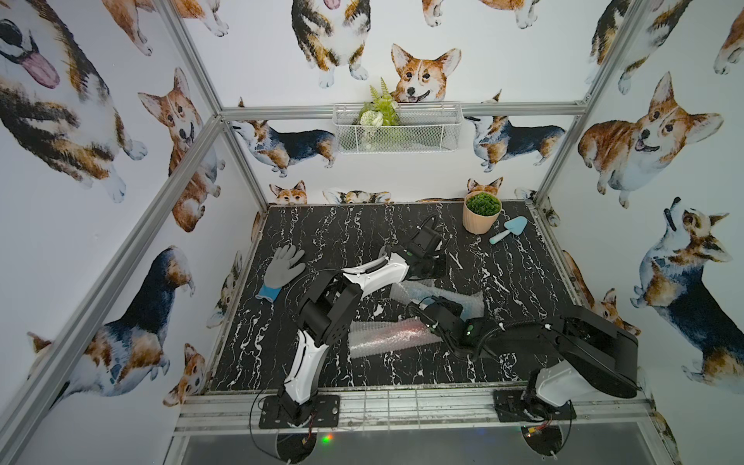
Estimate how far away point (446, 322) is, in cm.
67.2
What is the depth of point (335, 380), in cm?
80.3
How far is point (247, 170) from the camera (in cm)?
109.9
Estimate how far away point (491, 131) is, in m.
1.044
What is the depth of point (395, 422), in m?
0.744
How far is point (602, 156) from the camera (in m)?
0.921
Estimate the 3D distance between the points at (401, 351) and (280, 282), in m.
0.455
